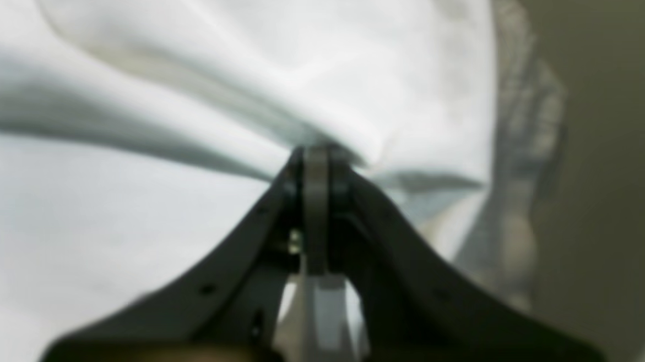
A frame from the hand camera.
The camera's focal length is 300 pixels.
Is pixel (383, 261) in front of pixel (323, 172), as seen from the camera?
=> Yes.
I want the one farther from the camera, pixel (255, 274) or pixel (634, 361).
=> pixel (634, 361)
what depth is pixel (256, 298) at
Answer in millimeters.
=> 69
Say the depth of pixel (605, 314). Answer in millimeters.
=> 128
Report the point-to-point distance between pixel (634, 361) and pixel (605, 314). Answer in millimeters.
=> 25
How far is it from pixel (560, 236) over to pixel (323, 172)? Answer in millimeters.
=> 110
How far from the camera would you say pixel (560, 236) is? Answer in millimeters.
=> 129
